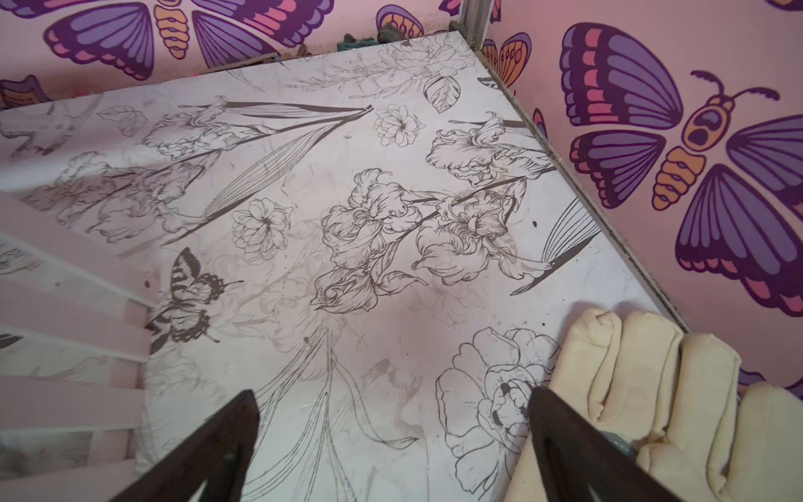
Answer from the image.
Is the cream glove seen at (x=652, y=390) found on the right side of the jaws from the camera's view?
yep

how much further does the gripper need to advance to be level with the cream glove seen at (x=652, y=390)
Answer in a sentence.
Projected onto the approach axis, the distance from the fingertips to the cream glove seen at (x=652, y=390) comes to 6.2 cm.

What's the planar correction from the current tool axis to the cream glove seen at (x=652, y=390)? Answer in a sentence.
To center the cream glove seen at (x=652, y=390) on the tool axis, the gripper moves 16.5 cm to the right and 7.1 cm down.

